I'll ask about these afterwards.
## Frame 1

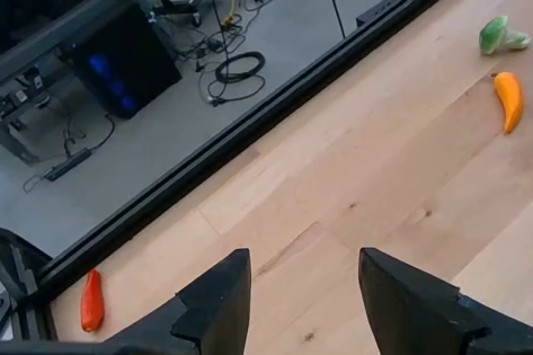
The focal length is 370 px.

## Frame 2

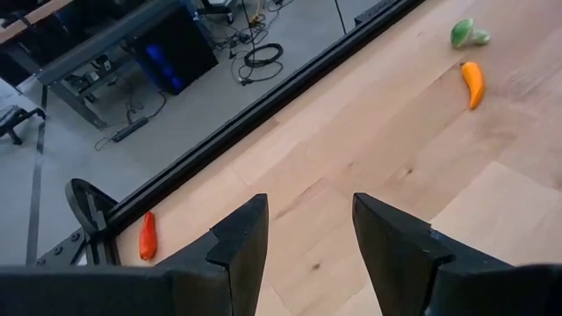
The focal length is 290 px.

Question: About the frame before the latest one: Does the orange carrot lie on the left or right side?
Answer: left

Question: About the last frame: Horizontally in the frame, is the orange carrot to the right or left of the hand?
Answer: left

